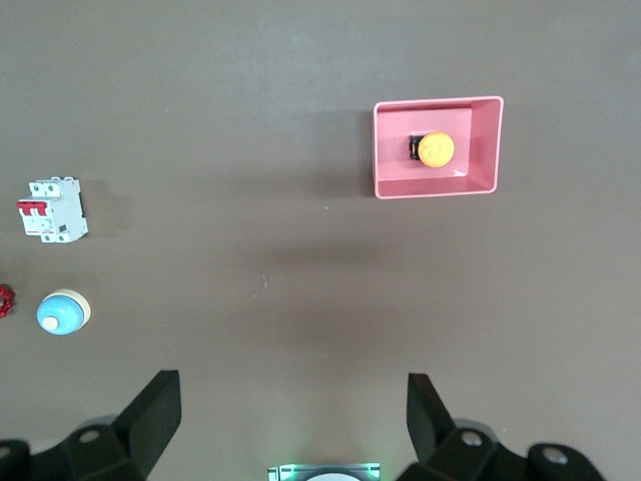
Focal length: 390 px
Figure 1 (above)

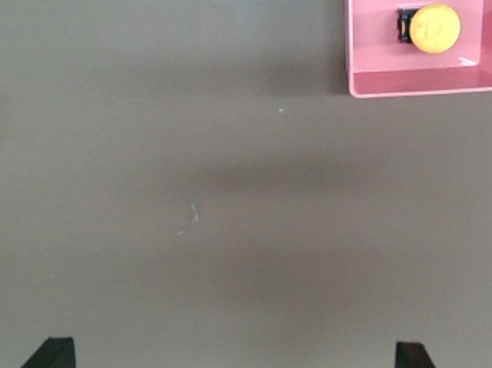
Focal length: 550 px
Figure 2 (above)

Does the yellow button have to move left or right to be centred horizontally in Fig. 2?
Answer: left
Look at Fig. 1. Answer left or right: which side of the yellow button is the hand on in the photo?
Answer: left
